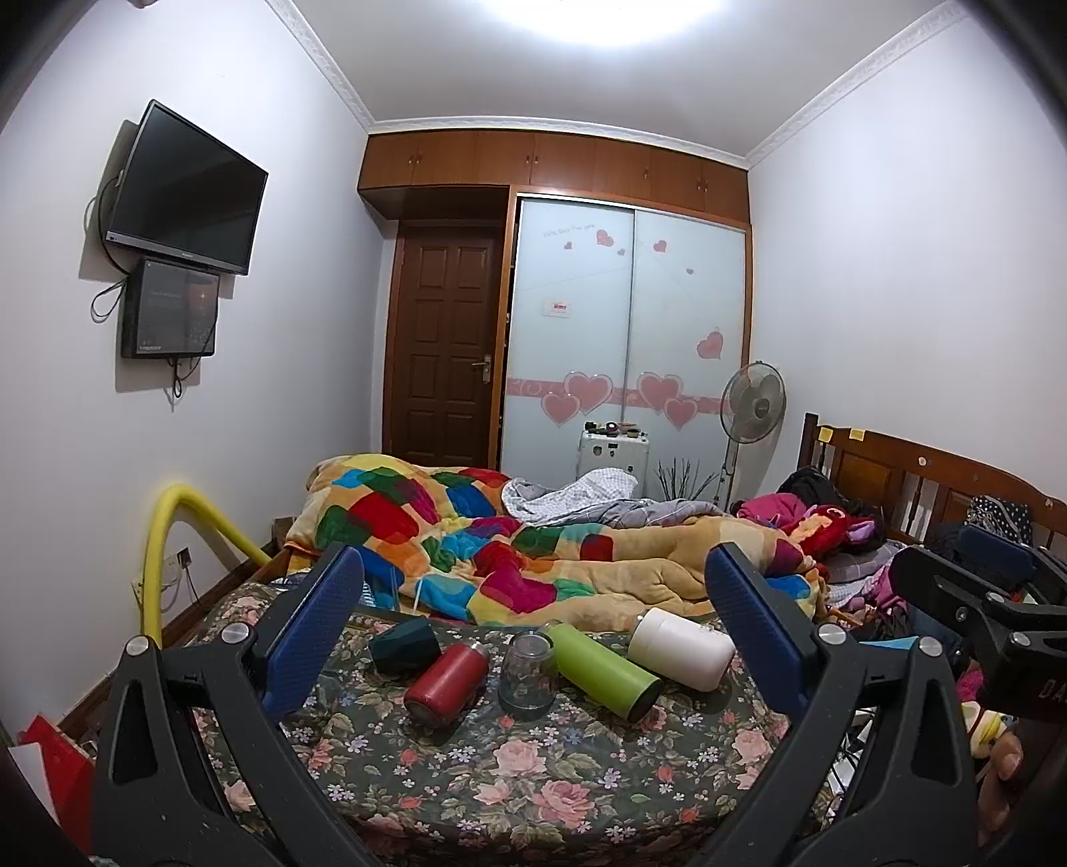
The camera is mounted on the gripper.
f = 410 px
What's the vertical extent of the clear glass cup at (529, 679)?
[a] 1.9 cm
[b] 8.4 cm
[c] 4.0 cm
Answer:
b
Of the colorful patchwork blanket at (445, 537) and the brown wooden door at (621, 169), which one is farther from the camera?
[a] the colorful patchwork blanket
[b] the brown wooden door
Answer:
b
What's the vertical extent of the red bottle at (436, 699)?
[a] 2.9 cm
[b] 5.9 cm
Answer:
b
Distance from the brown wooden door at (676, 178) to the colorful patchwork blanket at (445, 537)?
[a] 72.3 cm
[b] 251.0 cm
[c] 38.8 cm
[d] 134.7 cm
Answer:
b
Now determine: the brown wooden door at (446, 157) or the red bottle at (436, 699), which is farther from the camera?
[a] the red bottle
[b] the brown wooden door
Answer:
b
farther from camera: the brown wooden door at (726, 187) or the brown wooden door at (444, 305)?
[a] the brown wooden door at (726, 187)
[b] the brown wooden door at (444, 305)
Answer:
b
